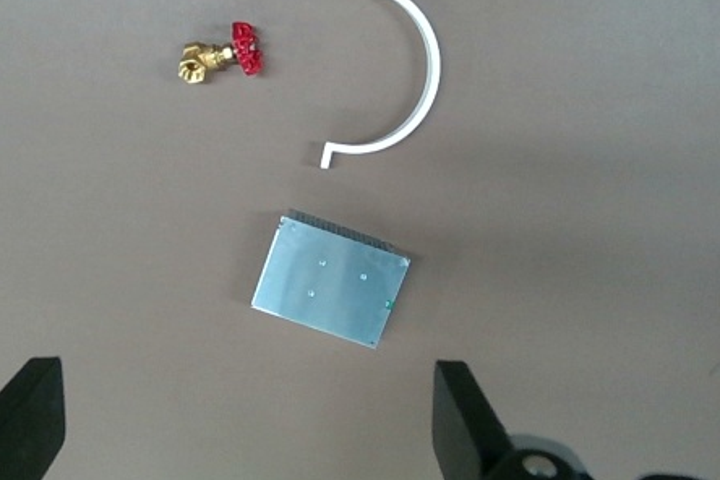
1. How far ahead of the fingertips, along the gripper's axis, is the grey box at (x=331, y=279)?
It's 0.436 m.
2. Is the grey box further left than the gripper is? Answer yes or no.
No
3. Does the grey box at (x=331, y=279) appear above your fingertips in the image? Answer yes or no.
Yes.
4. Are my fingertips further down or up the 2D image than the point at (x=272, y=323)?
The fingertips are further down in the 2D image.
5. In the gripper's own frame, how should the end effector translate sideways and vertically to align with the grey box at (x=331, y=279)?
Move the gripper 0.052 m to the right and 0.094 m down.
